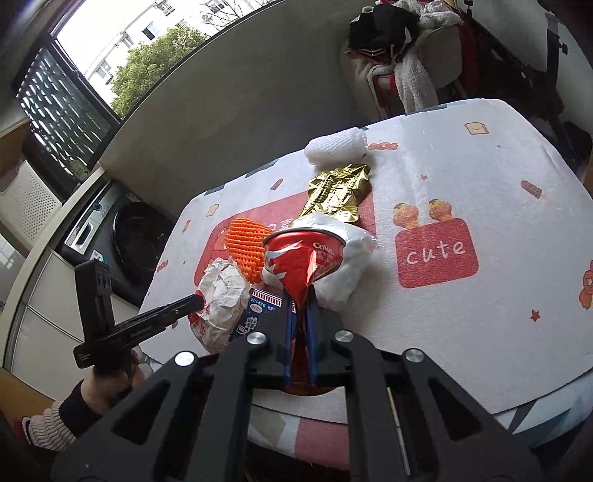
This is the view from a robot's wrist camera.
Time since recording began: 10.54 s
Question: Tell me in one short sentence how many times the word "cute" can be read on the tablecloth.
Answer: The word "cute" can be read once.

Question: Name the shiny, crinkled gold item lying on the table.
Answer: A crumpled gold wrapper

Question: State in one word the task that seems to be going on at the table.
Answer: Cleaning

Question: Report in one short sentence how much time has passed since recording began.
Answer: 10.54 s have passed since recording began.

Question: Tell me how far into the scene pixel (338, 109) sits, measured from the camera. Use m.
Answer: 1.109 m.

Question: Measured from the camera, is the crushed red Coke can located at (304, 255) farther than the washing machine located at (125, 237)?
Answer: No.

